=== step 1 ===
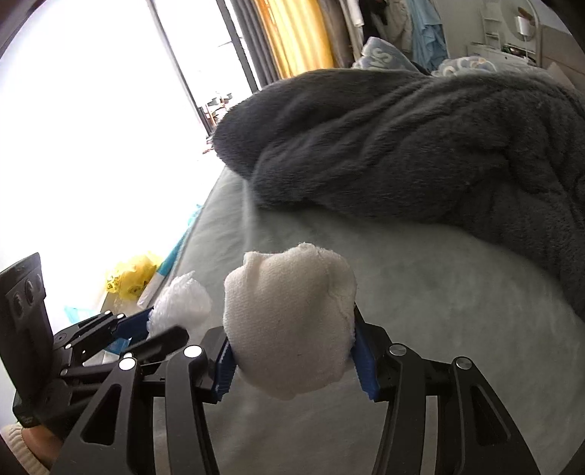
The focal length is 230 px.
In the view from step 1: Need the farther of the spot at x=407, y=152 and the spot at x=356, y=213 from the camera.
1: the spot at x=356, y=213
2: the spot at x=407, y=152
1
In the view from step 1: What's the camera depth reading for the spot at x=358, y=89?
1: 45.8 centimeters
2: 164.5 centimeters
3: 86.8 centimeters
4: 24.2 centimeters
4
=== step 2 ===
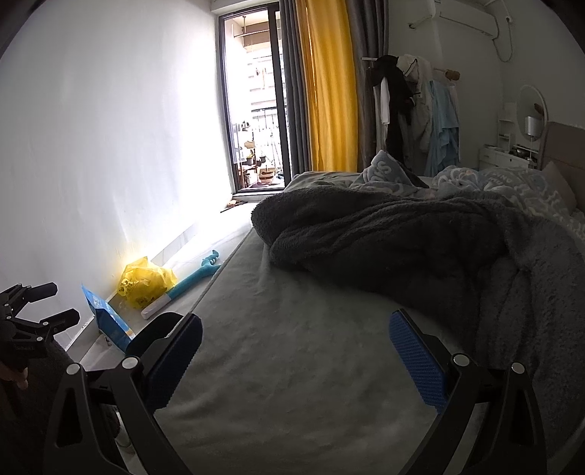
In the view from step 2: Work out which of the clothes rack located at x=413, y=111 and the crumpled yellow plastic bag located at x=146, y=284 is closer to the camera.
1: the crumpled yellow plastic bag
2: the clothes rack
1
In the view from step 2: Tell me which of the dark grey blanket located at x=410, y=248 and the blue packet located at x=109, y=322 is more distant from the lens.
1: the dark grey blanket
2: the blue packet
2
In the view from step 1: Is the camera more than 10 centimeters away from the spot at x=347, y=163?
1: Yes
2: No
1
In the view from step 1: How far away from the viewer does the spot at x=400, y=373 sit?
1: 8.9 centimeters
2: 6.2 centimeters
2
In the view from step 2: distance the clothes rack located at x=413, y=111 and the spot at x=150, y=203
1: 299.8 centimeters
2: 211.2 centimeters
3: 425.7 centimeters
2
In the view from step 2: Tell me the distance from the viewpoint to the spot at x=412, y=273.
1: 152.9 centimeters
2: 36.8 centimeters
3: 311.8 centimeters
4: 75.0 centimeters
2
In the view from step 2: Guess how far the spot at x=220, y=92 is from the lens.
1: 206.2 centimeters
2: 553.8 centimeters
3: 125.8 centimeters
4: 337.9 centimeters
1
